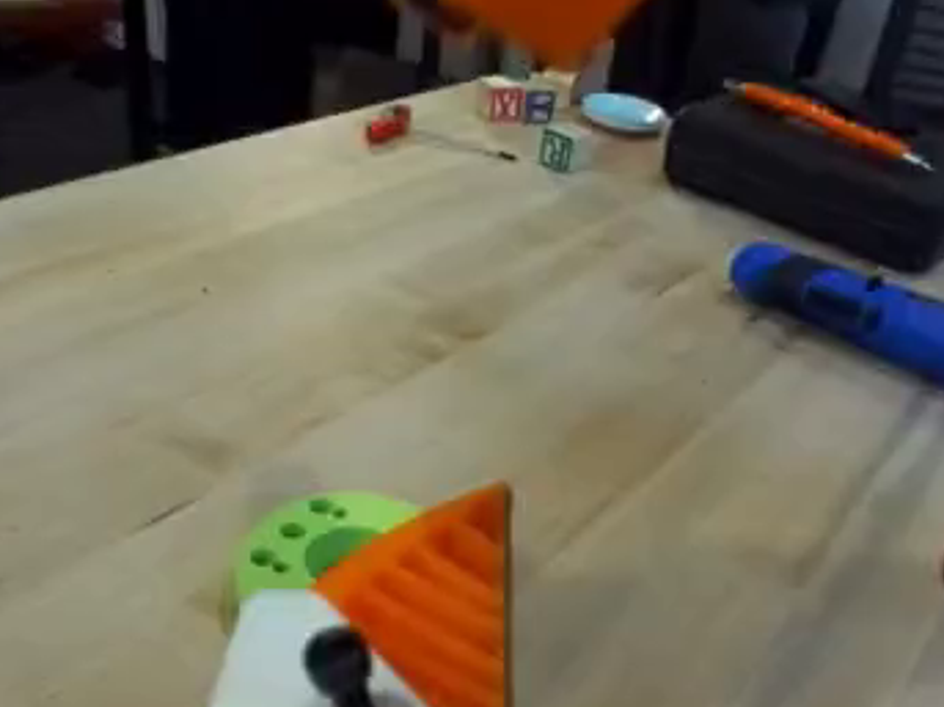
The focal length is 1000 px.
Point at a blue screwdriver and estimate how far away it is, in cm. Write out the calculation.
Location: (934, 339)
Edges: (900, 364), (923, 296)
Apparent size = sqrt((923 - 900)**2 + (364 - 296)**2) = 72 px
True size ~ 4.3 cm
Distance from the camera = focal length * true size / apparent size = 1000 * 4.3 / 72 = 59.7 cm
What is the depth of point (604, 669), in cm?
38.6
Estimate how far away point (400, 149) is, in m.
0.816
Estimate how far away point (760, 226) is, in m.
0.791
